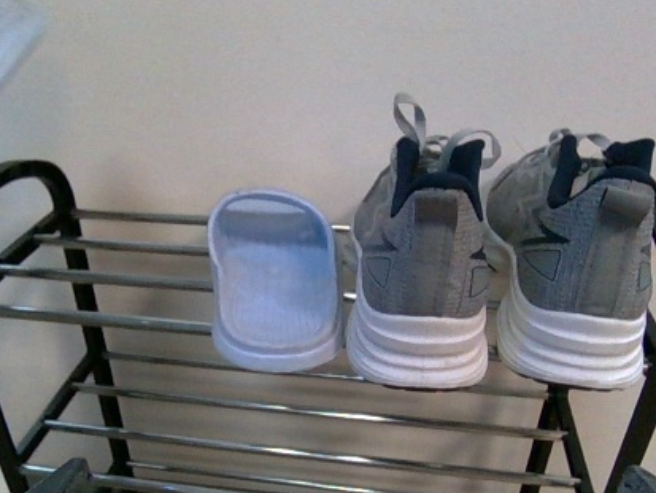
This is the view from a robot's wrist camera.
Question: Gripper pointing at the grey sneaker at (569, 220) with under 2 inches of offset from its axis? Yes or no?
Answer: No

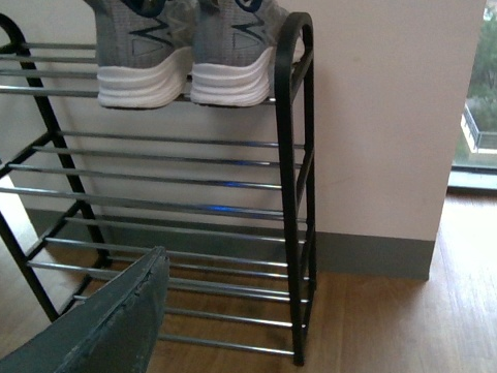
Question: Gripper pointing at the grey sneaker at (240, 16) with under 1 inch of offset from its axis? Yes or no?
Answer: No

